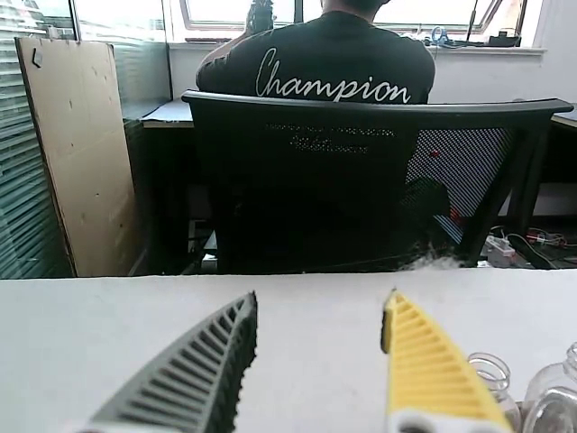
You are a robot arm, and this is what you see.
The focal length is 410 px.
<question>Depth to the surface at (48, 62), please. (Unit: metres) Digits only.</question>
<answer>0.870</answer>
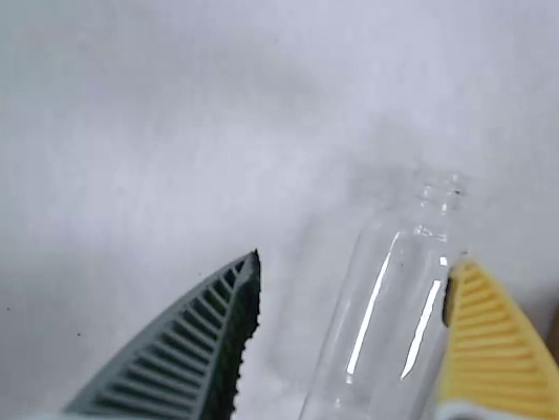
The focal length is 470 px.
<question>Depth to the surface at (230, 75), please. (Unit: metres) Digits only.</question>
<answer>0.164</answer>
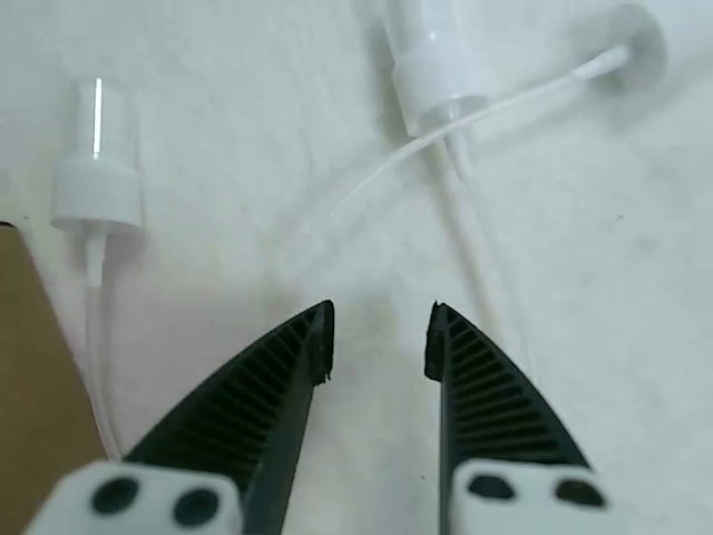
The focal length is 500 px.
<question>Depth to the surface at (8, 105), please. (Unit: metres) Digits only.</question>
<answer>0.167</answer>
